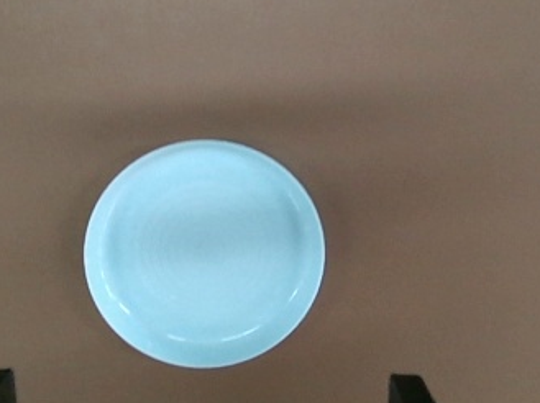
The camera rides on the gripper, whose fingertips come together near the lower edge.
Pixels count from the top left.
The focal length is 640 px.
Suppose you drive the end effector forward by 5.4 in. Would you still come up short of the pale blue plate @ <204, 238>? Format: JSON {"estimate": true}
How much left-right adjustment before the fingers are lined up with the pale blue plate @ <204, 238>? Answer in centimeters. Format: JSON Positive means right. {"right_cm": -2}
